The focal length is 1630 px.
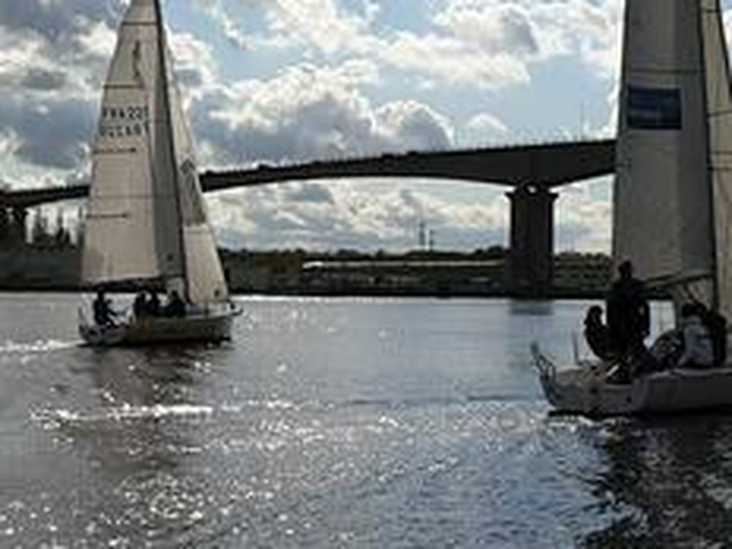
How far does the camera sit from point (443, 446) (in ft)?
79.0

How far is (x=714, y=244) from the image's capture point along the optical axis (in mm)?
29749

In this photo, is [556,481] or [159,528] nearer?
[159,528]

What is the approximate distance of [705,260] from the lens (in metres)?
29.4

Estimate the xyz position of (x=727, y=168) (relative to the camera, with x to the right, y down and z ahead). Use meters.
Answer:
(6.48, -1.94, 31.15)

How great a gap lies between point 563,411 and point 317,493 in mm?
8861

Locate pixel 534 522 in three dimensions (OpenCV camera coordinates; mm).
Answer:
(1681, 2525, 17207)

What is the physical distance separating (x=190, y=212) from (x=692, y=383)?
23744 mm

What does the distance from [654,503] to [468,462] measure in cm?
392

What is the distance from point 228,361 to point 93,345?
5640 mm

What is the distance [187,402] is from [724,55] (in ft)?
38.9

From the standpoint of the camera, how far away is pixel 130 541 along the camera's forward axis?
1513 centimetres

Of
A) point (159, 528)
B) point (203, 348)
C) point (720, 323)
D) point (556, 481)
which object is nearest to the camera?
point (159, 528)

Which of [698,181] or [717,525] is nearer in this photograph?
[717,525]

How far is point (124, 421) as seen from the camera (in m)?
26.3

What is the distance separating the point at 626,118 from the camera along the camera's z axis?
96.0ft

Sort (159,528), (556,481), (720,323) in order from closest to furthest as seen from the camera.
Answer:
(159,528), (556,481), (720,323)

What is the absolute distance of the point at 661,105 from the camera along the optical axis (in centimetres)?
2929

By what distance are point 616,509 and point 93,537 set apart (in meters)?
5.97

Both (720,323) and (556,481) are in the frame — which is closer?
(556,481)

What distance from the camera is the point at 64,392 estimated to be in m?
31.7

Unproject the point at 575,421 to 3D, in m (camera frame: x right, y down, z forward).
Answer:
(3.42, 2.44, 28.16)

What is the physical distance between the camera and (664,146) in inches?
1155
